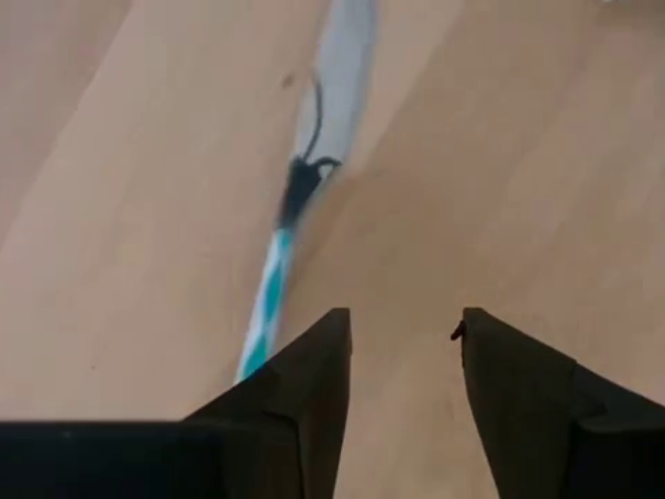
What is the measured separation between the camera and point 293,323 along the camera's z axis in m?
0.153

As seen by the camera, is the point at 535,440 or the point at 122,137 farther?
the point at 122,137

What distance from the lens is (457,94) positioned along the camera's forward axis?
5.76 inches

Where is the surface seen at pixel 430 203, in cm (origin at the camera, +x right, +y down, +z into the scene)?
(3.3, -1.6, 14.9)

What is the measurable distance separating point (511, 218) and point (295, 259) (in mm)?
75

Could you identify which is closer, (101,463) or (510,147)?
(101,463)

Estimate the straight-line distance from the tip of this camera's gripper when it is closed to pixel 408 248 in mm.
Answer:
48

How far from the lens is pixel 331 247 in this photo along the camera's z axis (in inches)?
5.95

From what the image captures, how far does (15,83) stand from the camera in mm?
149

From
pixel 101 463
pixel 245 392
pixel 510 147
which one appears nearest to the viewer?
pixel 101 463

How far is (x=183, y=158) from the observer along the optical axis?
15.0 centimetres

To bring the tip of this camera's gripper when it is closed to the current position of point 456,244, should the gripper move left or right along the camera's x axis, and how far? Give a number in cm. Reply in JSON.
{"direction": "right", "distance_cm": 2.3}

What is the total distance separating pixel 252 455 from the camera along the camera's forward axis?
44 millimetres

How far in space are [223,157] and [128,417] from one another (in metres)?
0.093

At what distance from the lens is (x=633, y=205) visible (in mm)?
148

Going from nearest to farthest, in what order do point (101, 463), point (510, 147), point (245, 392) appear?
1. point (101, 463)
2. point (245, 392)
3. point (510, 147)

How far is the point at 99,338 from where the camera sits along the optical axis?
0.155m

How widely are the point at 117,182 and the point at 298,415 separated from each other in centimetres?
12.0

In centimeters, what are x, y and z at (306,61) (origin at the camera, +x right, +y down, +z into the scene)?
(-0.8, -6.1, 14.7)

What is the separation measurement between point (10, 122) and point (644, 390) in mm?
233

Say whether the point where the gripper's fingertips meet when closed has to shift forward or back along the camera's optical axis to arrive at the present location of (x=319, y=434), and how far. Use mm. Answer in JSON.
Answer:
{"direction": "back", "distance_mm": 37}

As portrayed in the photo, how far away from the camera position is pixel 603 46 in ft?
0.471

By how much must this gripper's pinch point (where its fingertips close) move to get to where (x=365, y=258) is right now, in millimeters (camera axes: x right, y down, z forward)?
(-8, -17, 43)

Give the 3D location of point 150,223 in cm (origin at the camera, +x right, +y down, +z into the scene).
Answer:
(-5.9, -0.8, 15.2)

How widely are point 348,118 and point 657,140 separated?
10.7 cm

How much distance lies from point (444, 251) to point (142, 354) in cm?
10.7

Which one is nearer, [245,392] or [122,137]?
[245,392]
